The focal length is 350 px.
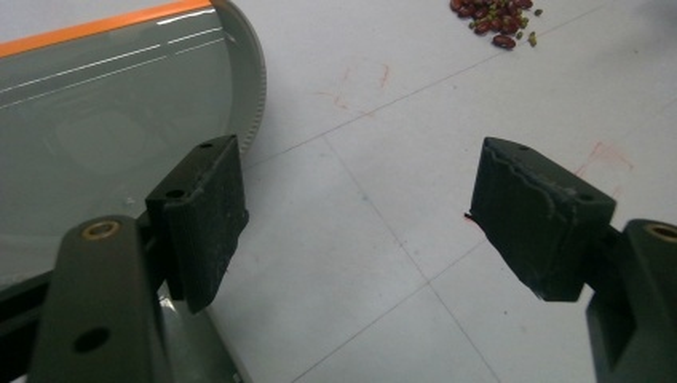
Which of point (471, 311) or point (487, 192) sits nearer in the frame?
point (487, 192)

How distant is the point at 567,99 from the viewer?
226 mm

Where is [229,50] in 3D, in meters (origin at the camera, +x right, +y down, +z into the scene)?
(-0.064, -0.083, 0.202)

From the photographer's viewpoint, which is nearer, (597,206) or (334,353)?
(597,206)

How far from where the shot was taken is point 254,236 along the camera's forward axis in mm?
157

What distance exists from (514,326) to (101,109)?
22.5 centimetres

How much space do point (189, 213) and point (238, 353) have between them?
85 mm

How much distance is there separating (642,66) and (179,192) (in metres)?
0.33

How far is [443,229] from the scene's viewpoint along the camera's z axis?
17.2cm

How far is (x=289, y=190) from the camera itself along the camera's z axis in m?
0.17

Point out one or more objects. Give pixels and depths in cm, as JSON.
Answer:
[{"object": "dustpan", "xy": [104, 136], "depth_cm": 16.7}, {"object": "beans", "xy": [495, 16], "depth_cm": 24.9}]

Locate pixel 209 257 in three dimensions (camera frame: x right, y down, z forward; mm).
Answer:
(-30, 16, 82)

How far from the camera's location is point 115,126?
0.557ft

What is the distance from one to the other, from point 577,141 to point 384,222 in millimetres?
139

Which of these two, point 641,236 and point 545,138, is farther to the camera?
point 545,138

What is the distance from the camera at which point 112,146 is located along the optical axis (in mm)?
165

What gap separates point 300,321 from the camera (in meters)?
0.14

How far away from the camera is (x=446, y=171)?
187 millimetres
